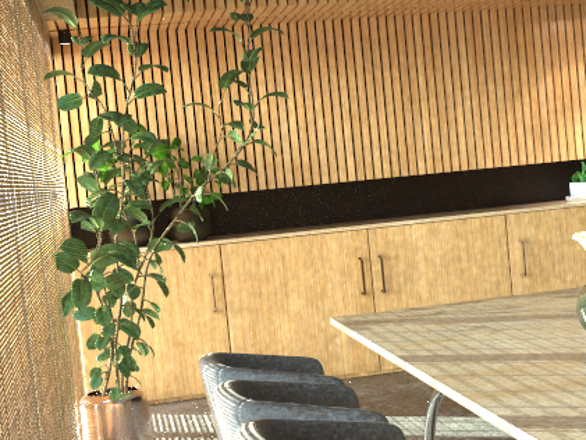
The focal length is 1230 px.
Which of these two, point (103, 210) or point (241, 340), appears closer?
point (103, 210)

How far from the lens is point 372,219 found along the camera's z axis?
11.2 meters

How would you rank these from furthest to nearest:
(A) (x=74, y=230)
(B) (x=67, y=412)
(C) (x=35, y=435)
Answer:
(A) (x=74, y=230) → (B) (x=67, y=412) → (C) (x=35, y=435)

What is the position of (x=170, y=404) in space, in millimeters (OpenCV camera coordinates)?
(-977, 1484, 10047)

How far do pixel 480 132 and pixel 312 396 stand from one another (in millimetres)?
6190

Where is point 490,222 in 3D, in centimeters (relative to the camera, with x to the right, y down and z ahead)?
(170, 2, 1050)

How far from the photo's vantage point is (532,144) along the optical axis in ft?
36.6

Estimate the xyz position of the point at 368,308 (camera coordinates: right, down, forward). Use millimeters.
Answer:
(634, 744, 10368)

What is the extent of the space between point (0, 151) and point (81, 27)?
5675mm

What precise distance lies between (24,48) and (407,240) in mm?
4565

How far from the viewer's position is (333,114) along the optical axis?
35.8 ft

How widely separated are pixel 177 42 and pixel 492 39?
2812 millimetres

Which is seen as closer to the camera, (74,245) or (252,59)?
(74,245)

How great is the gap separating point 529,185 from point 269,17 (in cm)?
295

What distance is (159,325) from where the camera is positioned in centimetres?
1012

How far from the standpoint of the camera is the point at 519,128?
11146mm

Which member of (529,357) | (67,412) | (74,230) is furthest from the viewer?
(74,230)

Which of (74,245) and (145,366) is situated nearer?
(74,245)

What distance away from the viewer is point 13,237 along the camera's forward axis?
15.1 ft

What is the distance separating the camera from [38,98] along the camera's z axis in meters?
7.51

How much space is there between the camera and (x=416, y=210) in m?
11.2

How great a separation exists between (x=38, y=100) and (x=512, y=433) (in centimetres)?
447

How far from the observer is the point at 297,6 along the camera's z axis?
32.1 ft
